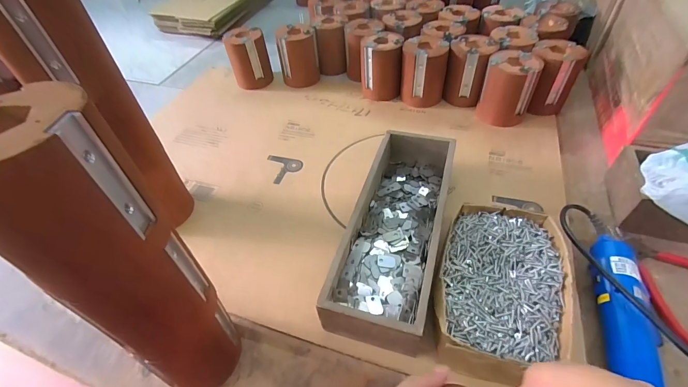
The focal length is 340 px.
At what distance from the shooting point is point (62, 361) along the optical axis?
37.0cm

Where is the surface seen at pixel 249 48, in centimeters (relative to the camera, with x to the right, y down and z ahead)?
(-18.4, -28.2, 65.1)

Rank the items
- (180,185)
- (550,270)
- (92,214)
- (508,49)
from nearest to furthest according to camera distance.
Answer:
(92,214), (550,270), (180,185), (508,49)

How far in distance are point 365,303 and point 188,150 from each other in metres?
0.430

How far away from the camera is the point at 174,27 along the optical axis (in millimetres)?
916

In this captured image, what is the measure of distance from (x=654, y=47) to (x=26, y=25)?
68.4 cm

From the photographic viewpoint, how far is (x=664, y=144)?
443 mm

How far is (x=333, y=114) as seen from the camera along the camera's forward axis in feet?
2.088

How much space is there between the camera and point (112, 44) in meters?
0.881

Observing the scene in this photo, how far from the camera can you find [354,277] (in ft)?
1.160

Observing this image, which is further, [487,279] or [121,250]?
[487,279]

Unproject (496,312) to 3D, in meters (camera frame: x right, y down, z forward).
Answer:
(0.147, 0.114, 0.322)

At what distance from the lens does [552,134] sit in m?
0.554

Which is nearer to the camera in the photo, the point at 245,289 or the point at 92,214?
the point at 92,214

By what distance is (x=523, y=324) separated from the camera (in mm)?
311

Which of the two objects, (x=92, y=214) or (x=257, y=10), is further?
(x=257, y=10)

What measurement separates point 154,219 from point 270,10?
3.276 ft

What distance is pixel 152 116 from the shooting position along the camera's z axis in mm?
628

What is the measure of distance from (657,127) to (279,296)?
1.730ft

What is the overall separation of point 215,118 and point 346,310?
48.6cm

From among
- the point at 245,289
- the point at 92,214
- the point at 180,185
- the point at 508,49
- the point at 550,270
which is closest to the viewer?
the point at 92,214

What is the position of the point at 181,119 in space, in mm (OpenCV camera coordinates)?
(-307, -141, 636)

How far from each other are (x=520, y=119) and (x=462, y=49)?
0.153 m
